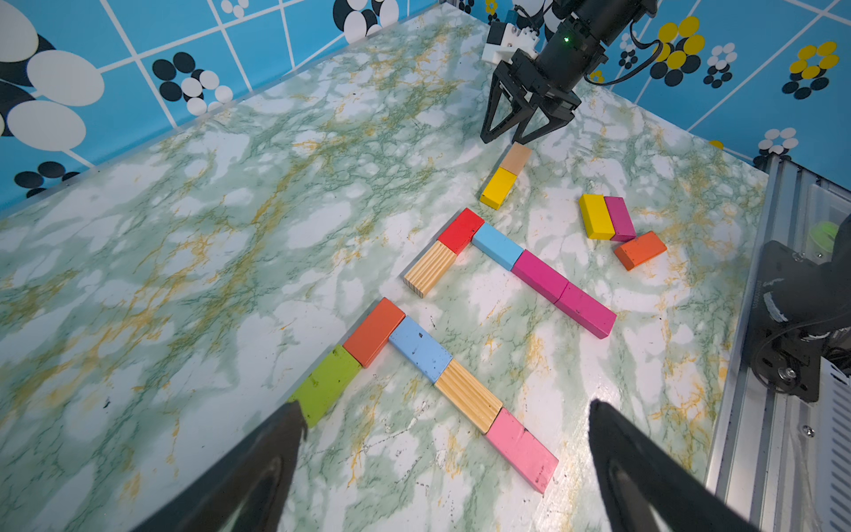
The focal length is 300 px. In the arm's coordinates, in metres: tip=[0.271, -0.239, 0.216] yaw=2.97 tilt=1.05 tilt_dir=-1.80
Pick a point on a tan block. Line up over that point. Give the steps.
Tan block: at (517, 158)
Where the gripper would land: (415, 442)
Gap right in the picture: about 0.134 m
Gap up in the picture: about 0.331 m
Picture right, in the arm's axes = (cos(yaw), sin(yaw)) = (cos(2.97), sin(2.97)) = (-0.985, 0.171)
Picture up, in the arm's axes = (-sin(yaw), cos(yaw)) = (-0.171, -0.985)
Move = gap right * picture right + gap up * picture up = 0.134 * (-0.985, 0.171) + 0.331 * (-0.171, -0.985) = (-0.189, -0.303) m
Goal = tip + move = (0.271, -0.239) + (-0.189, -0.303) = (0.082, -0.542) m
Distance to move = sqrt((-0.189)^2 + (-0.303)^2) = 0.357 m
Lined up already (within 0.02 m)? 0.357 >= 0.02, so no
